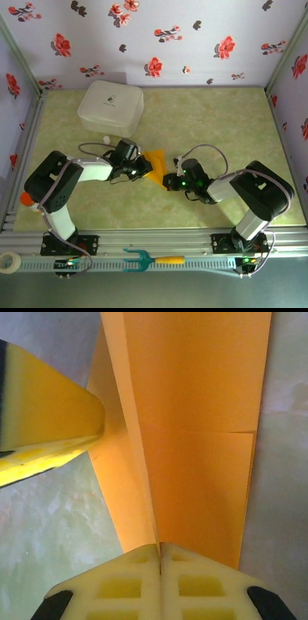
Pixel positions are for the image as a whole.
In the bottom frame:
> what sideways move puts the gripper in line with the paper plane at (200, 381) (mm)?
Should be 15 mm right.
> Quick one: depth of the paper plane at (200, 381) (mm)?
That's 102 mm.
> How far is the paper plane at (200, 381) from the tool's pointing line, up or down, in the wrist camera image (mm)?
Roughly 51 mm up.
